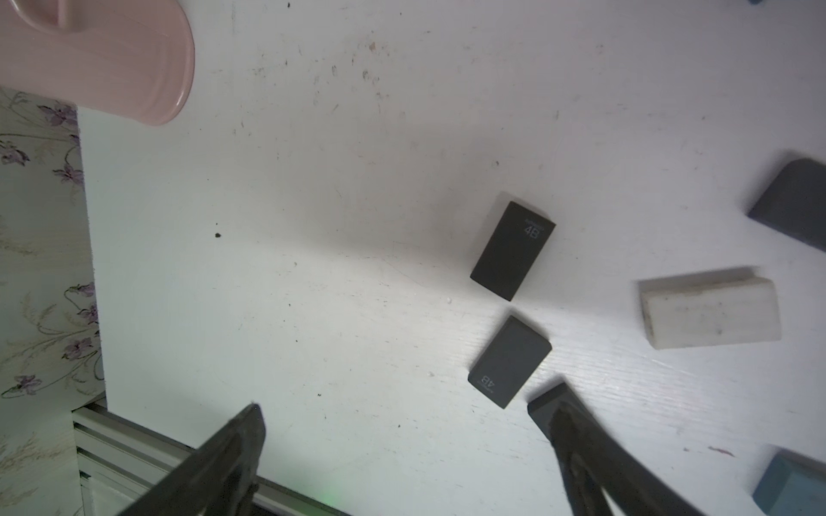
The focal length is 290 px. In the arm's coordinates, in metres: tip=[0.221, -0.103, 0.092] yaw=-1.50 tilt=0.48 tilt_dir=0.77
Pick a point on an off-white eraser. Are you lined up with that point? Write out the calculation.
Off-white eraser: pixel (710, 313)
Going straight down, the gripper lands at: (452, 327)
Offset right in the picture ≈ 0.116 m
Offset up in the picture ≈ 0.022 m
Picture right, in the arm's axes = (cos(yaw), sin(yaw)) = (cos(-1.50), sin(-1.50)) = (0.071, -0.997)
Picture up, in the arm's axes = (-sin(yaw), cos(yaw)) = (0.997, 0.071)
Move = offset right × picture right + offset up × picture up = 0.116 × (0.071, -0.997) + 0.022 × (0.997, 0.071) = (0.030, -0.114) m
New position = tip + move = (0.221, -0.103) + (0.030, -0.114) = (0.251, -0.217) m
Distance to move = √(0.030² + (-0.114)²) = 0.118 m
Lined up (within 0.02 m)? 0.118 ≥ 0.02, so no
